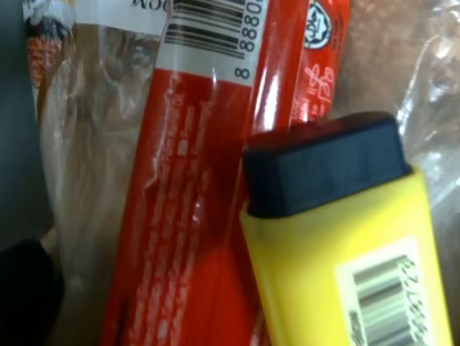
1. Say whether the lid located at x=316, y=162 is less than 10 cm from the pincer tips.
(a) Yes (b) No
a
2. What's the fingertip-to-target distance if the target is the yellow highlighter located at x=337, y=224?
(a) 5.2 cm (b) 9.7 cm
a
